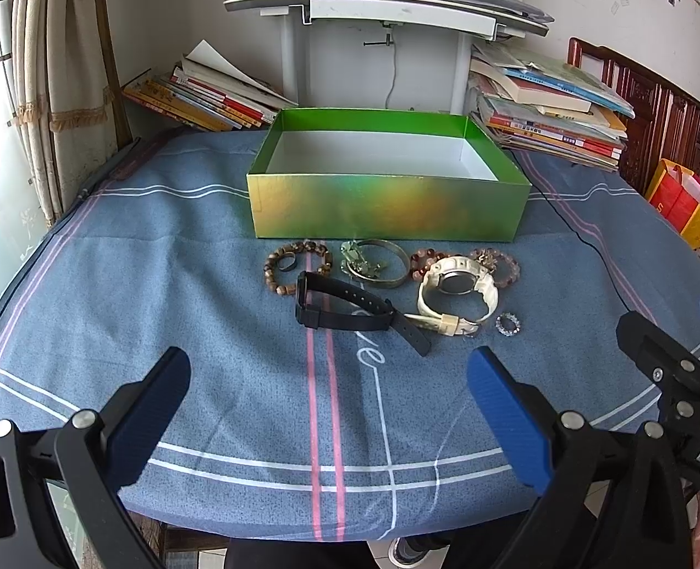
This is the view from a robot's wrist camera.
20 centimeters — is the black watch located at 354,313 closer than that to the camera? Answer in JSON.
Answer: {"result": false}
The tabletop located at 228,432: less than 30 centimeters from camera? Answer in JSON.
Answer: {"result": true}
What margin of depth does point 77,206 have over the green box located at 390,203, in centimeters? Roughly is fine. Answer in JSON.
Answer: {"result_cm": 7}
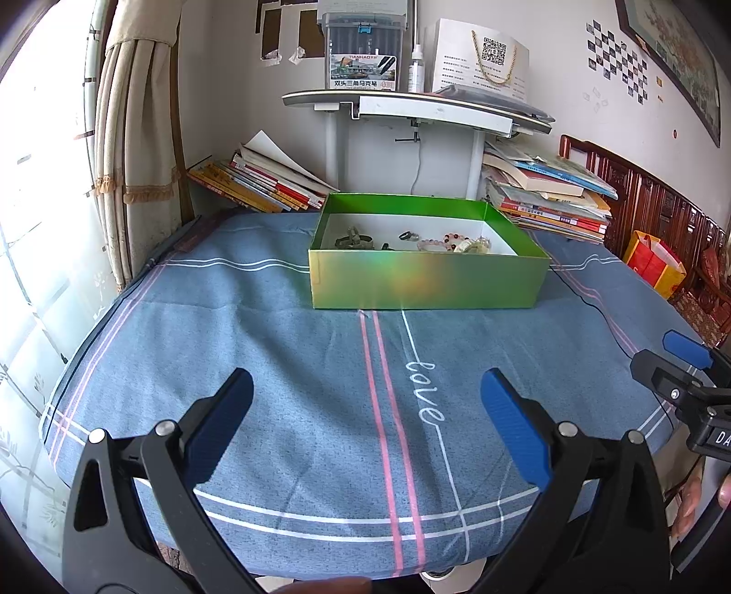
50 centimeters — is the green box located at 425,283 closer than that to the camera? Answer in JSON.
Answer: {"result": true}
Point 340,508: less than 9.5 centimeters from camera? Answer in JSON.
Answer: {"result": false}
